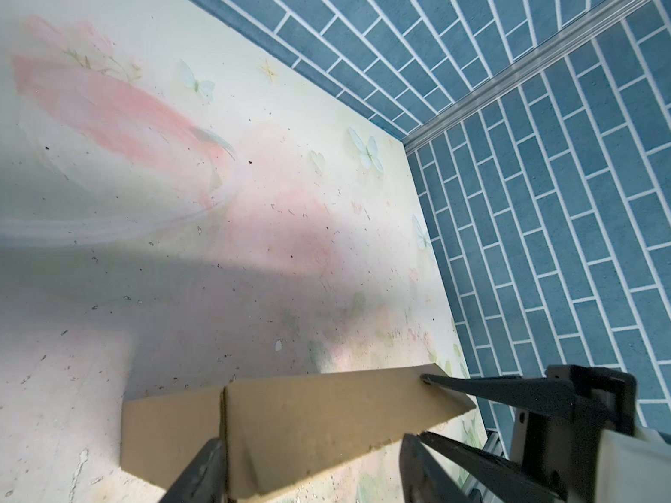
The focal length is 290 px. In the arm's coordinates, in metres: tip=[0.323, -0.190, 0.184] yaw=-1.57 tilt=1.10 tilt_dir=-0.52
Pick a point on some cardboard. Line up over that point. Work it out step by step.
Cardboard: at (293, 426)
Where the gripper would land: (269, 445)
Offset right in the image ≈ 0.015 m
Offset up in the image ≈ 0.006 m
Image right, in the arm's axes = (cos(yaw), sin(yaw)) = (cos(-1.57), sin(-1.57)) = (0.001, -1.000)
Image up, in the arm's axes = (-sin(yaw), cos(yaw)) = (1.000, 0.001)
Move = offset right × image right + offset up × image up = 0.015 × (0.001, -1.000) + 0.006 × (1.000, 0.001) = (0.006, -0.015) m
Goal = tip + move = (0.323, -0.190) + (0.006, -0.015) = (0.329, -0.205) m
Distance to move = √(0.006² + (-0.015)²) = 0.016 m
Lined up before the move (within 0.02 m)? 0.016 < 0.02, so yes
